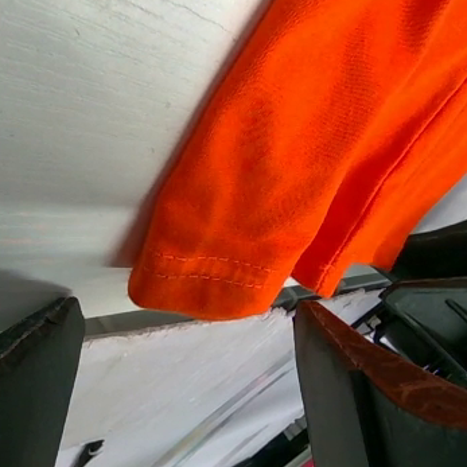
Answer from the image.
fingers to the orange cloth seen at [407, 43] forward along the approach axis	37 mm.
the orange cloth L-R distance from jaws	Right 54 mm.
